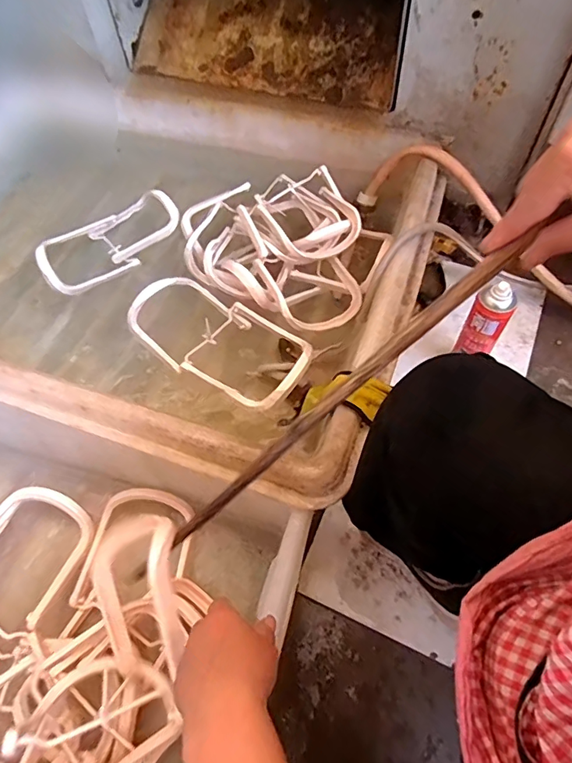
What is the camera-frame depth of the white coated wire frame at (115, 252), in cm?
95.3
